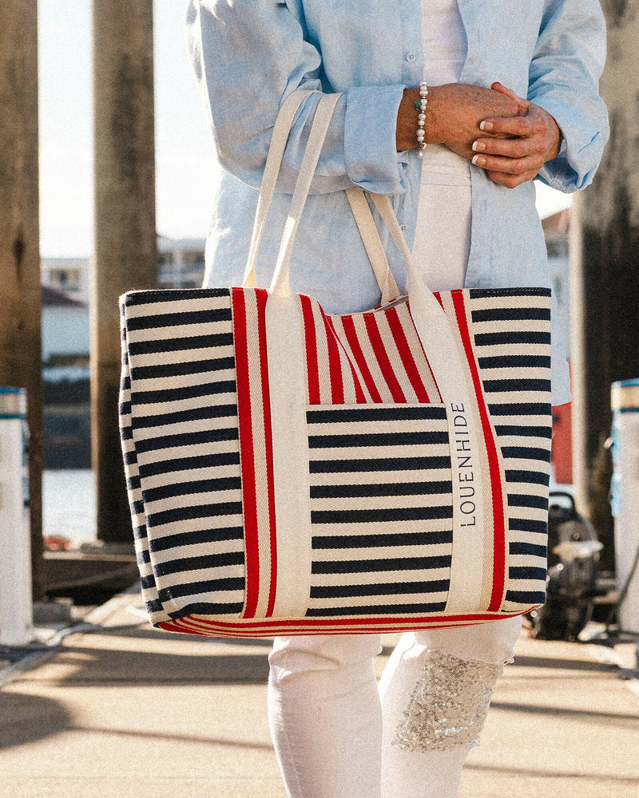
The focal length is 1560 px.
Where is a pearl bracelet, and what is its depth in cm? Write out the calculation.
Location: (422, 119)
Edges: (420, 157), (423, 80)
Span in the image = √((423 − 420)² + (157 − 80)²) = 77 px
True span ≈ 7.7 cm
Distance = focal length × true span ÷ span in the image = 1560 × 7.7 ÷ 77 = 156.0 cm
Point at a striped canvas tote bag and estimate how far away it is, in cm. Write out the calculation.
Location: (335, 447)
Edges: (120, 411), (547, 475)
Span in the image = √((547 − 120)² + (475 − 411)²) = 432 px
True span ≈ 41.0 cm
Distance = focal length × true span ÷ span in the image = 1560 × 41.0 ÷ 432 = 148.1 cm
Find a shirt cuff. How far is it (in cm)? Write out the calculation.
Location: (373, 138)
Edges: (371, 86), (375, 193)
Span in the image = √((375 − 371)² + (193 − 86)²) = 107 px
True span ≈ 10.6 cm
Distance = focal length × true span ÷ span in the image = 1560 × 10.6 ÷ 107 = 154.5 cm
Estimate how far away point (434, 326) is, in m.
1.546
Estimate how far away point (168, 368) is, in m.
1.486
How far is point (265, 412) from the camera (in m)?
1.469
